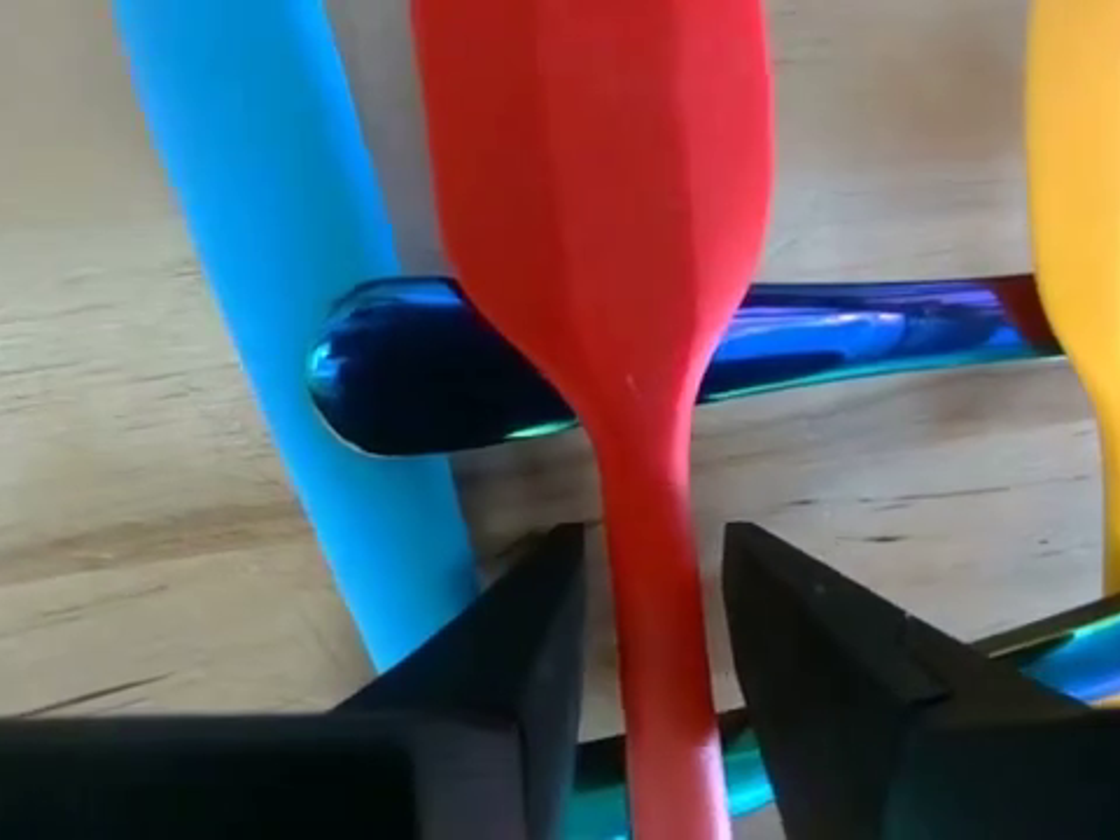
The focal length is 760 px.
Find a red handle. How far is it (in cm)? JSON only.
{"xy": [675, 768], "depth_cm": 9.1}
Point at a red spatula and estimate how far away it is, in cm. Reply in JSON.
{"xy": [596, 96], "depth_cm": 7.8}
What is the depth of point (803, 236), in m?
0.116
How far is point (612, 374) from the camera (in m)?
0.083
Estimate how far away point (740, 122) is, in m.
0.082
